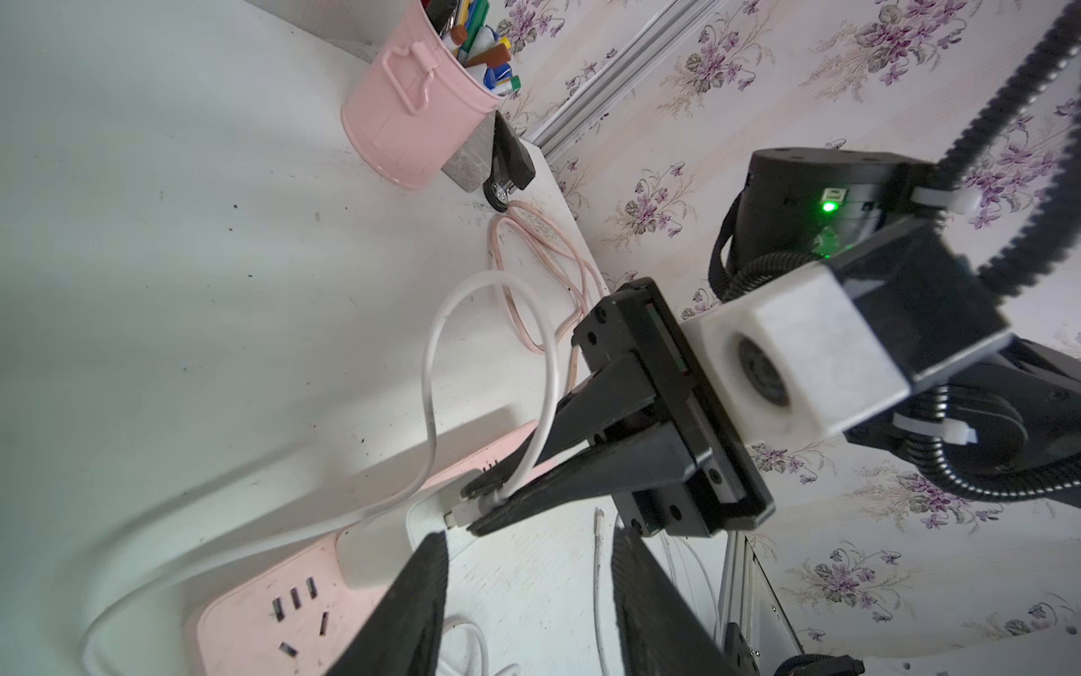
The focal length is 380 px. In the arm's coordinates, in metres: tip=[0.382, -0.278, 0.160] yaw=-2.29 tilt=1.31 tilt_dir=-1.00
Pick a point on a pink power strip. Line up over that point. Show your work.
Pink power strip: at (275, 627)
Going straight down, the gripper lands at: (324, 605)
Offset right in the image ≈ -0.015 m
Offset up in the image ≈ -0.008 m
Image right, in the arm's axes = (cos(yaw), sin(yaw)) = (cos(-2.29), sin(-2.29)) = (-0.659, -0.752)
Image up, in the arm's axes = (-sin(yaw), cos(yaw)) = (0.752, -0.659)
Move = offset right · image right + offset up · image up = -0.015 · (-0.659, -0.752) + (-0.008) · (0.752, -0.659) = (0.004, 0.017) m
Target = tip + move = (0.382, -0.278) + (0.004, 0.017) = (0.386, -0.261) m
Length of the move = √(0.004² + 0.017²) = 0.017 m
Lined up before moving (within 0.02 m)? 0.017 < 0.02, so yes
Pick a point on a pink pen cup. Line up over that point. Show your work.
Pink pen cup: at (418, 104)
Going straight down, the gripper lands at: (324, 605)
Offset right in the image ≈ -0.057 m, ignoring height (the point only appears right of the landing spot because of the viewpoint)
Offset up in the image ≈ 0.293 m
Image right, in the arm's axes = (cos(yaw), sin(yaw)) = (cos(-2.29), sin(-2.29)) = (-0.659, -0.752)
Image up, in the arm's axes = (-sin(yaw), cos(yaw)) = (0.752, -0.659)
Move = offset right · image right + offset up · image up = -0.057 · (-0.659, -0.752) + 0.293 · (0.752, -0.659) = (0.258, -0.150) m
Target = tip + move = (0.382, -0.278) + (0.258, -0.150) = (0.640, -0.428) m
Length of the move = √(0.258² + (-0.150)²) = 0.298 m
Lined up before moving (within 0.02 m)? 0.298 ≥ 0.02, so no
